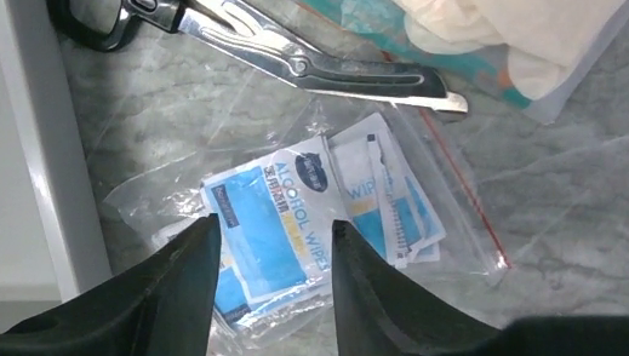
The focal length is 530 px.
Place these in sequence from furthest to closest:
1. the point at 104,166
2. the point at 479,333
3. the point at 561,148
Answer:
the point at 104,166, the point at 561,148, the point at 479,333

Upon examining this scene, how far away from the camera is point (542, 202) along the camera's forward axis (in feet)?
0.603

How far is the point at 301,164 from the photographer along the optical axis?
0.183 meters

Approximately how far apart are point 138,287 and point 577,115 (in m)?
0.147

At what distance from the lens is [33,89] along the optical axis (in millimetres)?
159

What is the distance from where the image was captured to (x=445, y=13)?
0.524 ft

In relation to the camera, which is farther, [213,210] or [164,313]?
[213,210]

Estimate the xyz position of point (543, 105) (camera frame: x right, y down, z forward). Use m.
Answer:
(0.075, -0.024, 0.174)

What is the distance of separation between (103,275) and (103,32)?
9.3 cm

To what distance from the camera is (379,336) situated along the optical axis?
0.068m

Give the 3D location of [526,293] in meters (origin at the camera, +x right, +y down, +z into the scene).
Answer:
(0.077, 0.042, 0.195)

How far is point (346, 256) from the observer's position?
0.112 metres

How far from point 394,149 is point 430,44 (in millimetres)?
38

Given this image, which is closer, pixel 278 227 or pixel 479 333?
pixel 479 333

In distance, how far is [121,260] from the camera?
0.212m

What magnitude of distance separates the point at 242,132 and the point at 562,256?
0.121m

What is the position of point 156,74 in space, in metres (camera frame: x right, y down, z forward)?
(-0.057, -0.037, 0.186)

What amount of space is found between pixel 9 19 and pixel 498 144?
0.522ft

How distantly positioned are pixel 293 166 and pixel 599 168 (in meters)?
0.102

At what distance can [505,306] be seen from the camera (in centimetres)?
19.7

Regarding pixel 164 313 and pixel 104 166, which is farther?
pixel 104 166

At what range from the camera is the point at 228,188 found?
7.46 inches

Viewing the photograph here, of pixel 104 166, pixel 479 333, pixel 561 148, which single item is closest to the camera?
pixel 479 333
